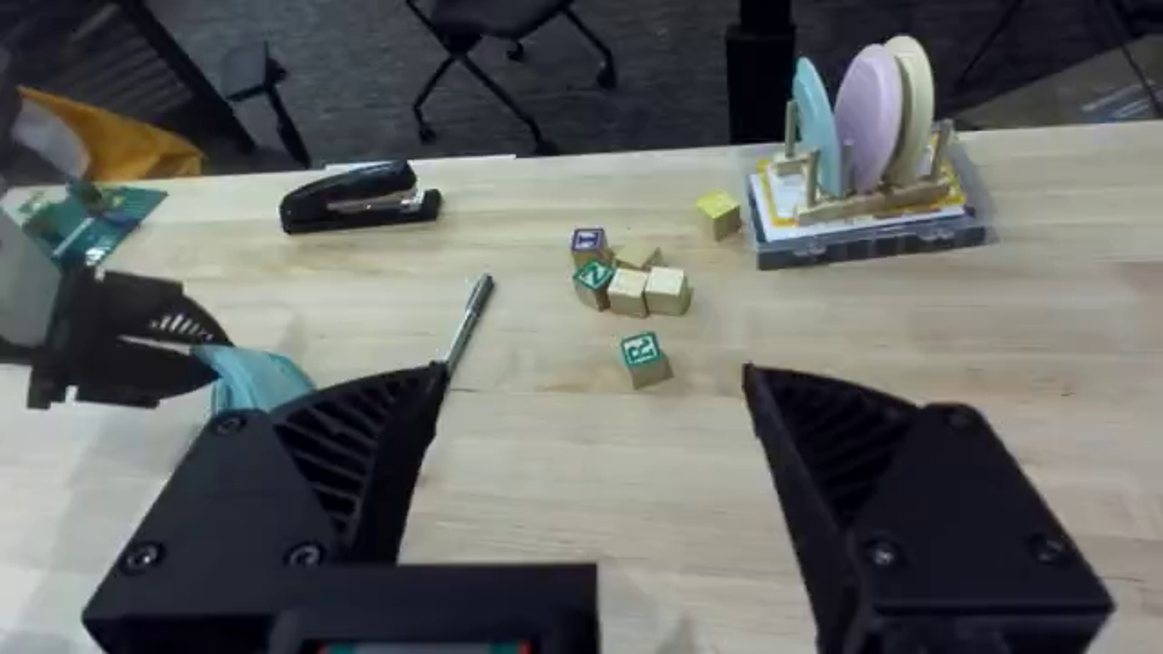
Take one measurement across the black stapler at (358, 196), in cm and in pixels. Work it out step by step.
Physical span ≈ 6.6 cm
Edge pixels: (356, 169), (362, 226)
Span in pixels = sqrt((362 - 356)^2 + (226 - 169)^2) = 57 px
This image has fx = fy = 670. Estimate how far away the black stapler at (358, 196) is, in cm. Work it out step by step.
Distance from the camera = focal length * physical span / span in pixels = 670 * 6.6 / 57 = 77.6 cm
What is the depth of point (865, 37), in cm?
230.6
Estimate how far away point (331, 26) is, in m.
3.20
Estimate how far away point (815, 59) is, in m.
2.27
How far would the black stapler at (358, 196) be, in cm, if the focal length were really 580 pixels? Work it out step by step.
Distance from the camera = focal length * physical span / span in pixels = 580 * 6.6 / 57 = 67.2 cm
